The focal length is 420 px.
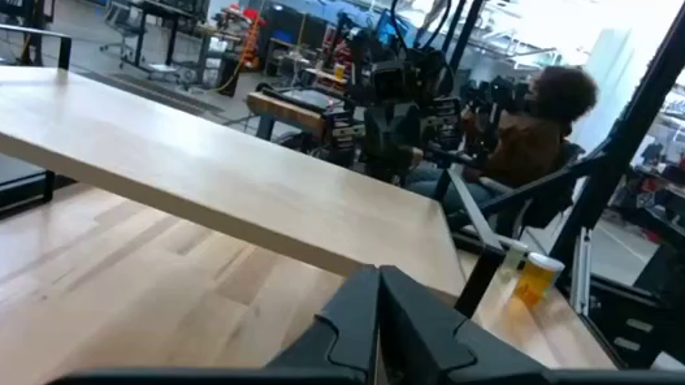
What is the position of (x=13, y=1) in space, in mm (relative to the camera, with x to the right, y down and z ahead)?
(-2920, -1689, 3811)

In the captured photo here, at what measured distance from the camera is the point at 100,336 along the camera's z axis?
31.7cm

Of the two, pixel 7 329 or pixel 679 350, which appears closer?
pixel 7 329

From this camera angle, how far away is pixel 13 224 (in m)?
0.42

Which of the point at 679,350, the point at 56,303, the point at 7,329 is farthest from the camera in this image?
the point at 679,350

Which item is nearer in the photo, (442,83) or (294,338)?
(294,338)

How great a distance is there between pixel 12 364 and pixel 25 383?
21mm

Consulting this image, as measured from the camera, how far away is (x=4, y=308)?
1.028ft

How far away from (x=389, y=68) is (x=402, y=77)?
0.02 metres

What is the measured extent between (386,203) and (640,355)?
2.293 ft

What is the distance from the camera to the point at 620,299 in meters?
0.73

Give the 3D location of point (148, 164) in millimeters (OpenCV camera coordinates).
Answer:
(-119, -17, 260)

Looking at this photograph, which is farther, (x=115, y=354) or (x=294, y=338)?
(x=294, y=338)

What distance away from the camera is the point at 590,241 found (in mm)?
706

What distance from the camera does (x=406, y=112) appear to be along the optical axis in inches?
23.82

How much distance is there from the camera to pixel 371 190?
37.2 cm

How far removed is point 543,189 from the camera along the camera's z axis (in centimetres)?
70.8

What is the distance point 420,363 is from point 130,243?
1.485 ft

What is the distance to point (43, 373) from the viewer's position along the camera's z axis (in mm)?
271

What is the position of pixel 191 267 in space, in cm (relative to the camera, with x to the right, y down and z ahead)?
(-15.9, 7.9, 44.2)

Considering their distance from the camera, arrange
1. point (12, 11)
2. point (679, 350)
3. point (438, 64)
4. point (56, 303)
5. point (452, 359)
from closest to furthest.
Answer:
1. point (452, 359)
2. point (56, 303)
3. point (438, 64)
4. point (679, 350)
5. point (12, 11)

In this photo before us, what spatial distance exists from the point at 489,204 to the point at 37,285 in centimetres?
63.2

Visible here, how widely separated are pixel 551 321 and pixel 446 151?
289mm
